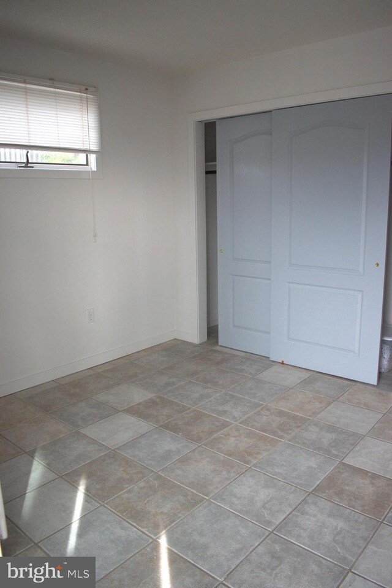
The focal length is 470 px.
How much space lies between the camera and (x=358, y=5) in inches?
109

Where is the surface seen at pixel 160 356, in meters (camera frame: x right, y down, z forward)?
(-0.32, 0.58, 4.38)

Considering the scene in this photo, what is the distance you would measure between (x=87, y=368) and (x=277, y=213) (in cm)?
207

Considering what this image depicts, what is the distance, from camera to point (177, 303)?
4.81m

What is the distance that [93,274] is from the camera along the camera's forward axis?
4008mm

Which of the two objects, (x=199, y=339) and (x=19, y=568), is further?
(x=199, y=339)

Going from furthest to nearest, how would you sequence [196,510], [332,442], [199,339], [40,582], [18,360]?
[199,339], [18,360], [332,442], [196,510], [40,582]

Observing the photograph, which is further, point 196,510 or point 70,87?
point 70,87

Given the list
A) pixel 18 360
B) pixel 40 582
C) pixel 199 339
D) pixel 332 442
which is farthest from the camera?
pixel 199 339

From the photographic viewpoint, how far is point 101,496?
7.70 ft

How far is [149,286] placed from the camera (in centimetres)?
454

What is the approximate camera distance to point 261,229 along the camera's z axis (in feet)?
13.4

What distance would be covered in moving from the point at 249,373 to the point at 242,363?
0.24 meters

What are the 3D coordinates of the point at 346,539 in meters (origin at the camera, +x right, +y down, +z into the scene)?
(0.65, 1.05, 2.04)

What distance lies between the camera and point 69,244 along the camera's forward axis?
3.79m

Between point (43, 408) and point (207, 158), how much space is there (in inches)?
126

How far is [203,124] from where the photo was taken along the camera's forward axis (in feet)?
14.5

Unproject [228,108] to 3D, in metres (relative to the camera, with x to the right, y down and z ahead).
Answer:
(0.27, -1.58, 4.03)

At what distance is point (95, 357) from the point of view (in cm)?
414

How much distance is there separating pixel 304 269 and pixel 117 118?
2.02m

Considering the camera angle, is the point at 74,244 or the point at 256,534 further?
the point at 74,244

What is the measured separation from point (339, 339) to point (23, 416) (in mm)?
2389

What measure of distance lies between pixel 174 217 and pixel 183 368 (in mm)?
1512
